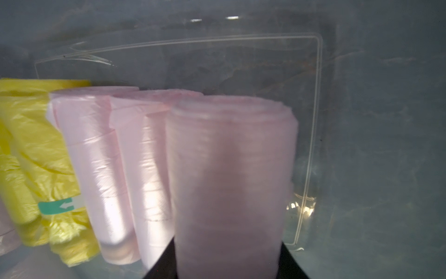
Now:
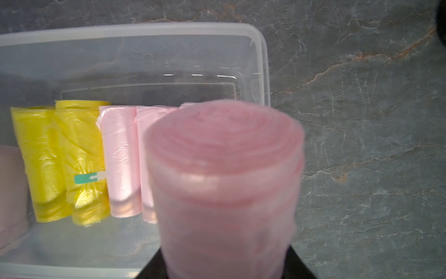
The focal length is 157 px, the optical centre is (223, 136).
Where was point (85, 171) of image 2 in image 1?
[52, 198]
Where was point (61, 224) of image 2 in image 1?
hidden
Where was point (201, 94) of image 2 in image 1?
[238, 62]
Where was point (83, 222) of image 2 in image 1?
[67, 261]
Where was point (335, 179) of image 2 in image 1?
out of view
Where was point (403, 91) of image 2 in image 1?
out of view
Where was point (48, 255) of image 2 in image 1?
hidden
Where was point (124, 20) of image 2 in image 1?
out of view
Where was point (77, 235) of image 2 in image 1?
hidden
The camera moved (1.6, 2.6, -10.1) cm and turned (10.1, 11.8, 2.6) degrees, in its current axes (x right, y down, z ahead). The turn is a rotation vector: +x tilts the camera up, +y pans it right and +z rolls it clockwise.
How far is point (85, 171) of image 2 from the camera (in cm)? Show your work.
In image 1: (52, 198)
Lens distortion: small
Corrected for the turn = (52, 198) rotated by (-10.1, -11.8, -2.6) degrees = (-67, 276)
Disparity in x = -67 - 85 = -152 px
Pixels from centre = -67 - 223 = -290 px
Depth = (focal length × move right - pixels from centre × move ahead) / disparity = (157 × 1.6 - (-290) × (-10.1)) / (-152) = (251.2 - 2929) / (-152) = -2677.8 / (-152) = 17.6 cm
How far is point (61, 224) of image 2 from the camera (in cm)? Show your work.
In image 1: hidden, so can't triangulate
Depth by eye ≈ 24.1 cm
